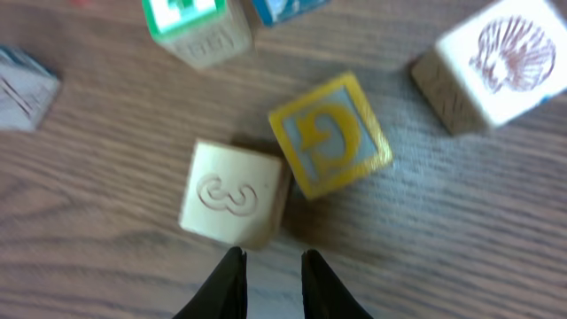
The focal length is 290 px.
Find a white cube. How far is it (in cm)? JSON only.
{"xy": [28, 83], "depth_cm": 12.9}
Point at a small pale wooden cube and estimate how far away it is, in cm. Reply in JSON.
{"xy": [239, 178], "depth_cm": 9.3}
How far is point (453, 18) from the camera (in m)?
0.110
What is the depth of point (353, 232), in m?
0.115
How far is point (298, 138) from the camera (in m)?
0.089
